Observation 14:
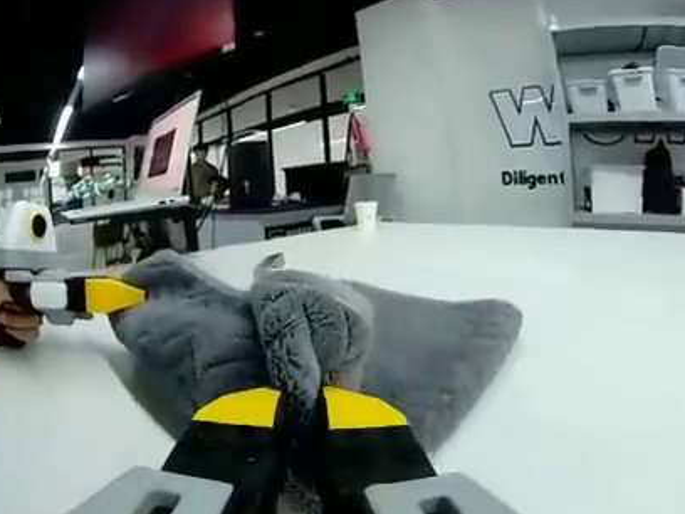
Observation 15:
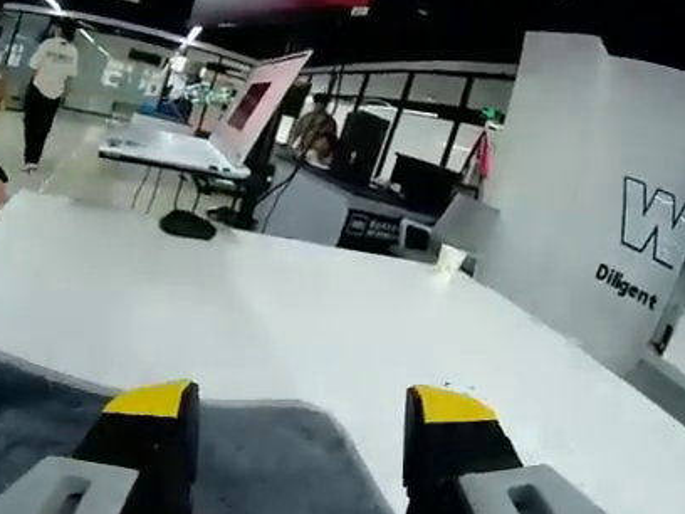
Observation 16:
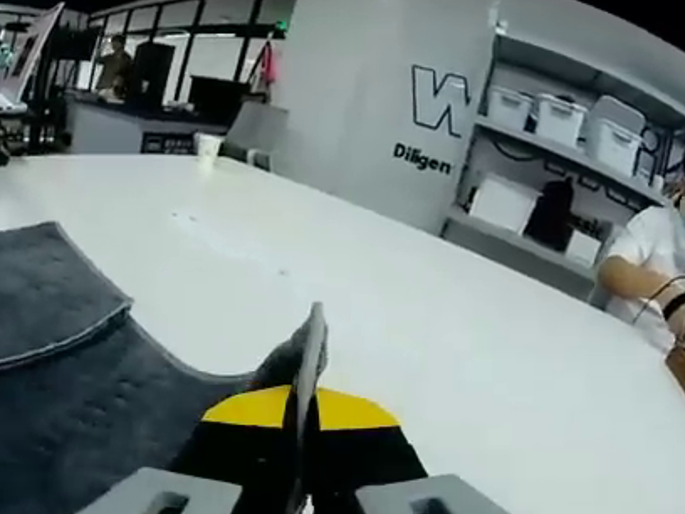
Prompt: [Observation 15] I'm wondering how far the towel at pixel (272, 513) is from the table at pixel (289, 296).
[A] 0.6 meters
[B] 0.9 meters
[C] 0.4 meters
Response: [C] 0.4 meters

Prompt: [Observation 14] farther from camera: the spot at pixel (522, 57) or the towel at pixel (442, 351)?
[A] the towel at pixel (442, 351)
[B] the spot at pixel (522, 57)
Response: [B] the spot at pixel (522, 57)

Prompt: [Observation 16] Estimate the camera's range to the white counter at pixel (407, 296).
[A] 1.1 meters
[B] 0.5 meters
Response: [B] 0.5 meters

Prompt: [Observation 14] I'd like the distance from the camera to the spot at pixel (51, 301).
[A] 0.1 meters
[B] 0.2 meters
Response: [B] 0.2 meters

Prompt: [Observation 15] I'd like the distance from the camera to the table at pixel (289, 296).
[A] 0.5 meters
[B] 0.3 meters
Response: [A] 0.5 meters

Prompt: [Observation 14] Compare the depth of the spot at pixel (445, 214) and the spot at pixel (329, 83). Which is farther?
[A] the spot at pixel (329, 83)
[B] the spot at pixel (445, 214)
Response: [A] the spot at pixel (329, 83)

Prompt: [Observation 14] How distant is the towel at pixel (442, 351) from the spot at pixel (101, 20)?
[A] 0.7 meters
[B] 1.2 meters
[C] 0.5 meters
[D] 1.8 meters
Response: [B] 1.2 meters

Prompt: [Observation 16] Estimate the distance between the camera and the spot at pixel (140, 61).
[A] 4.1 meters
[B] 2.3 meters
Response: [B] 2.3 meters

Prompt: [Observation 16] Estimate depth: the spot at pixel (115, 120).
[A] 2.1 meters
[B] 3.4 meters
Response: [A] 2.1 meters

